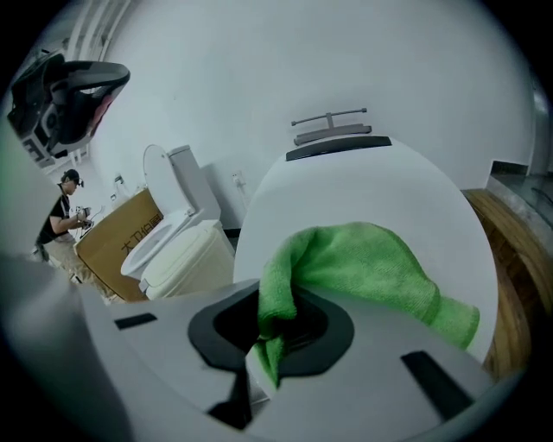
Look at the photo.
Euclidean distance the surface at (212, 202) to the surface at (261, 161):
35.5 cm
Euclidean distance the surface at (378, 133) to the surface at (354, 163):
38.8 cm
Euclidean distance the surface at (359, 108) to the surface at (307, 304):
64.8 cm
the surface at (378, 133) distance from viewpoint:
40.3 cm
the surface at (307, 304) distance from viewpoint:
7.0 cm
